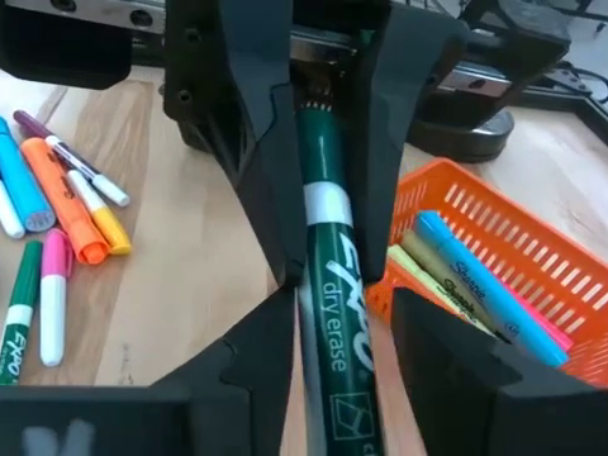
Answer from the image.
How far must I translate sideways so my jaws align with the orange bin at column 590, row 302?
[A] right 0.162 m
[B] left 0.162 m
[A] right 0.162 m
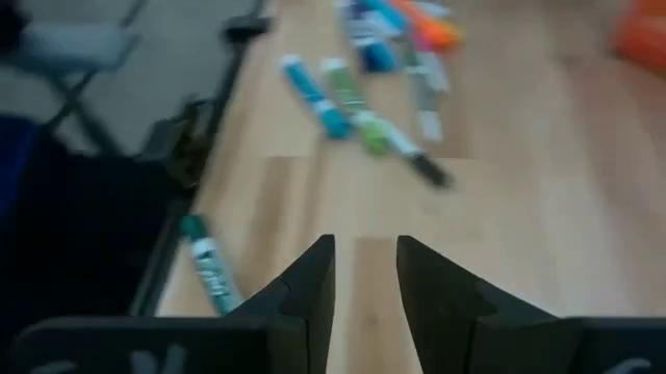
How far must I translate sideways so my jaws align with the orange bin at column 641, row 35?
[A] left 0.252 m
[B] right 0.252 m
[B] right 0.252 m
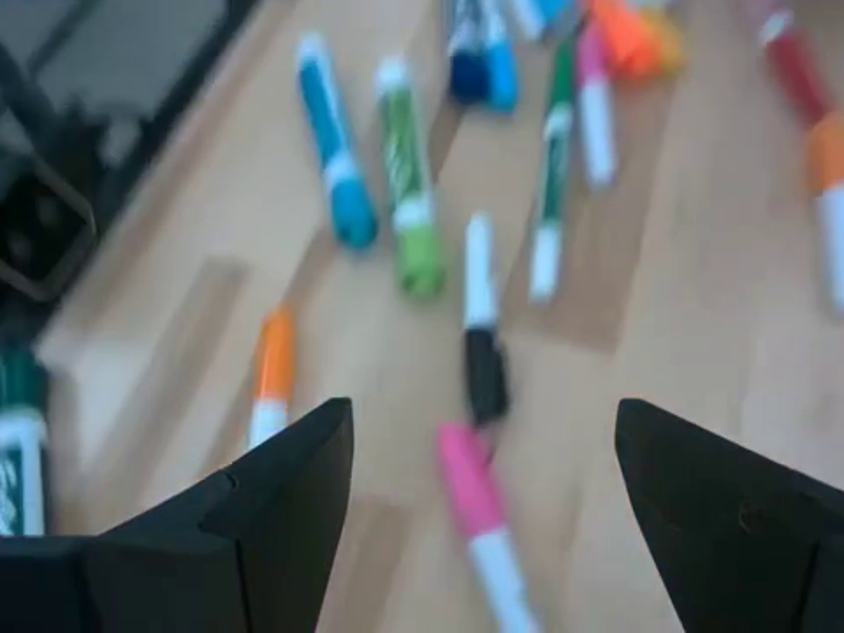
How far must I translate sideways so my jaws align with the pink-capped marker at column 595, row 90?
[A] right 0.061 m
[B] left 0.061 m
[A] right 0.061 m
